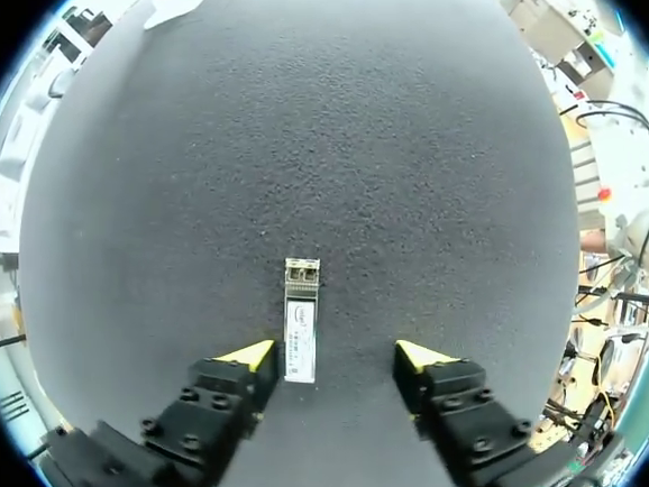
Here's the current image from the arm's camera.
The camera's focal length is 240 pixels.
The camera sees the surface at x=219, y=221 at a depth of 102 millimetres.
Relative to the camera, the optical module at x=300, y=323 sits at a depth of 94 millimetres.
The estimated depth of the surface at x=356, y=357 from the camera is 97 millimetres.
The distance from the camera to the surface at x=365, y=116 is 107 millimetres.
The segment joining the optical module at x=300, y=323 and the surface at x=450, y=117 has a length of 136 millimetres.
